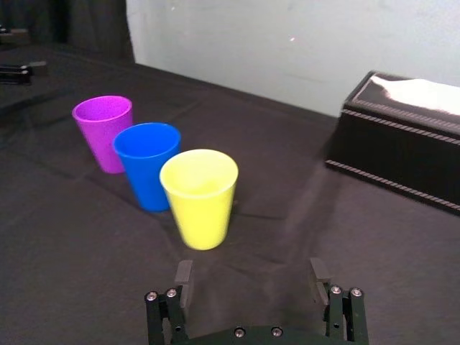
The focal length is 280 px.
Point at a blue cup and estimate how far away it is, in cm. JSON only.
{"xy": [149, 162], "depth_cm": 25.8}
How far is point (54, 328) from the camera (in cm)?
21.9
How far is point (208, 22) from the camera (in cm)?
82.3
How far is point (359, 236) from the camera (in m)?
0.295
